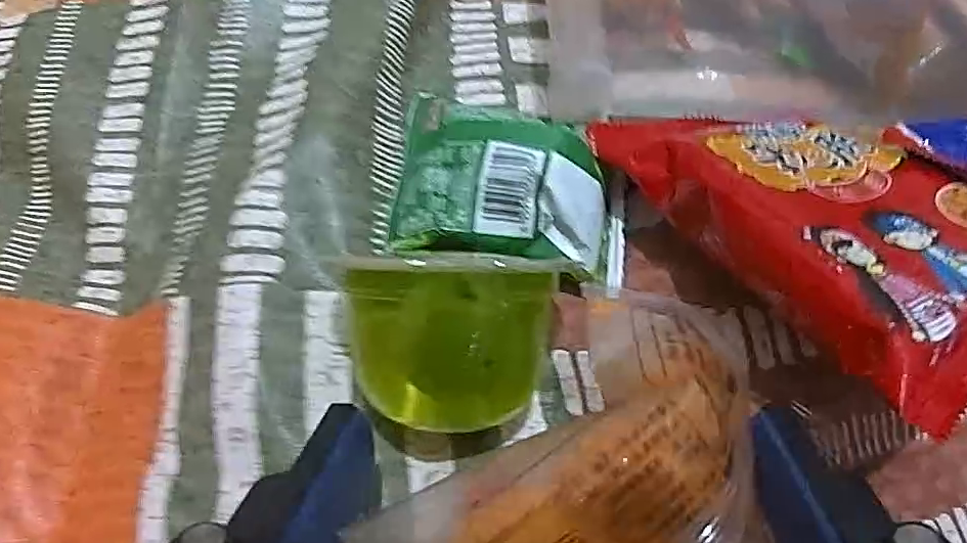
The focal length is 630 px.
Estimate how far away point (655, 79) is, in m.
0.185
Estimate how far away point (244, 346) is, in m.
0.141
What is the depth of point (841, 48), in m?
0.178
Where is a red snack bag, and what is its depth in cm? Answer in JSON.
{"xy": [899, 265], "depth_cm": 12.0}
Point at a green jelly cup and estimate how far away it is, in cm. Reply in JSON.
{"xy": [445, 333], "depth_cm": 12.6}
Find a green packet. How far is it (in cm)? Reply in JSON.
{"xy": [490, 182], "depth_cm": 16.1}
